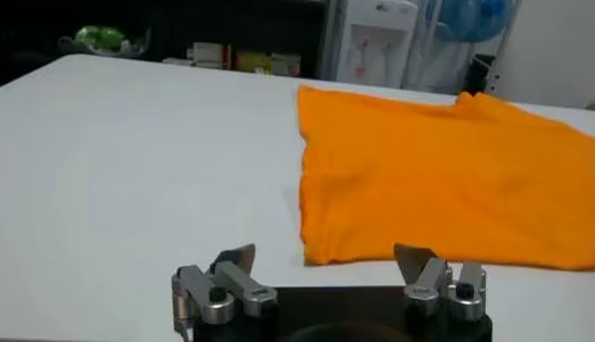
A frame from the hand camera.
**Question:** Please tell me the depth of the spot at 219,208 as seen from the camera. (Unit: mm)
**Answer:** 383 millimetres

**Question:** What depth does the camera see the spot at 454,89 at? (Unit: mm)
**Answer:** 2031 millimetres

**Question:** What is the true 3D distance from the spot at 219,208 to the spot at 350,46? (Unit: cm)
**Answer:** 133.8 centimetres

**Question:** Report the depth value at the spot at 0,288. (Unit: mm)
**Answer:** 279 millimetres

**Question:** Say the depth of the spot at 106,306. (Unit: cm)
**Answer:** 27.4 centimetres

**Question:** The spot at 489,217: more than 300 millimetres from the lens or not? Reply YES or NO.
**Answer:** YES

